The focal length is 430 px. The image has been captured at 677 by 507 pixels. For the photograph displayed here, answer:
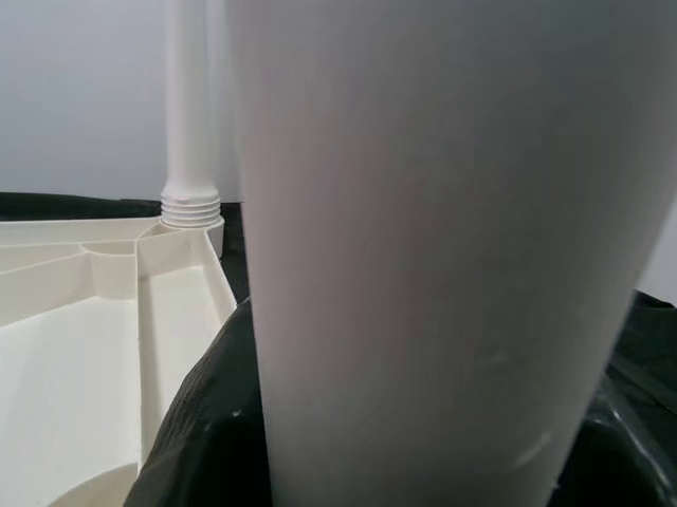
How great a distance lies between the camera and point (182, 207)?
41.8cm

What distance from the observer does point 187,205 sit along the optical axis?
16.48 inches

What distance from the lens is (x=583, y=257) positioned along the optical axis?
5.1cm

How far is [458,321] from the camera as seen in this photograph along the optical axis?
0.051 metres

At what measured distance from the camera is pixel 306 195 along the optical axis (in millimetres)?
50

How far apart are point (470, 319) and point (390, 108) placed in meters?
0.026

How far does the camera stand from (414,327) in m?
0.051

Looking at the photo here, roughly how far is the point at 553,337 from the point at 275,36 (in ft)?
0.161

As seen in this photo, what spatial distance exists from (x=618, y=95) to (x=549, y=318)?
26 millimetres

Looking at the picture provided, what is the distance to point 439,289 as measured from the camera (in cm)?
4.9

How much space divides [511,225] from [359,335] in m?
0.022

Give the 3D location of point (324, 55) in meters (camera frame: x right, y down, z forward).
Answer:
(-0.002, -0.020, 0.044)

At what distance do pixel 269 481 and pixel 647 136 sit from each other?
6.5 centimetres

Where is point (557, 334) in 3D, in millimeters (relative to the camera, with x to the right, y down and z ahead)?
(28, 11, 54)

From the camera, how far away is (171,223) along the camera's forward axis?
0.417 metres

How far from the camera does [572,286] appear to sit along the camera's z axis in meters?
0.052

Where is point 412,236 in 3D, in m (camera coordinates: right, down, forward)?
(0.008, -0.001, 0.047)
